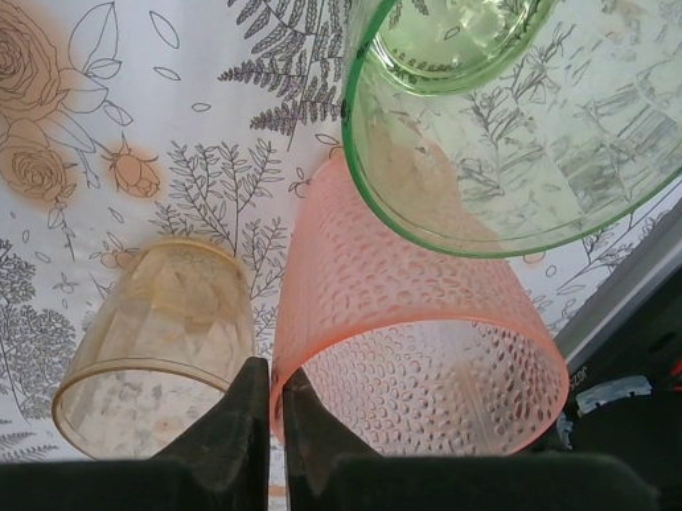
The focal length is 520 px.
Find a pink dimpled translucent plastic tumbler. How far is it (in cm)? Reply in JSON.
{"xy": [424, 346], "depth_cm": 17.8}
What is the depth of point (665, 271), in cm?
22.6
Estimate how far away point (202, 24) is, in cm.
16.0
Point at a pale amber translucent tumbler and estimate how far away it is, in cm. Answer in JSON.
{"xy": [165, 345], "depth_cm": 16.4}
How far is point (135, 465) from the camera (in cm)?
3.4
